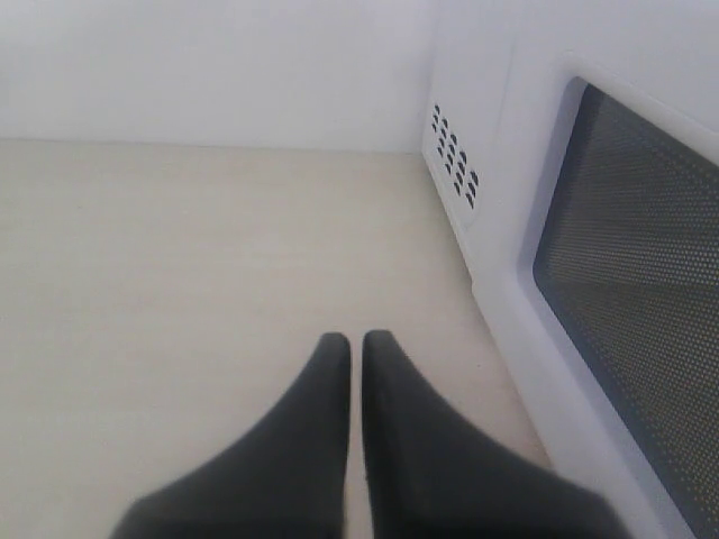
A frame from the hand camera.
Prompt: Please tell me the depth of point [452, 211] as seen from the camera. Use meters. Digits only.
Response: 0.468

Prompt: At which pixel can you see the white wall, and how far away, in meters? It may not be in the frame, in which case answer N/A.
Response: [215, 66], 0.571m

Prompt: distance camera point [287, 107]
Use meters. Digits only.
Response: 0.600

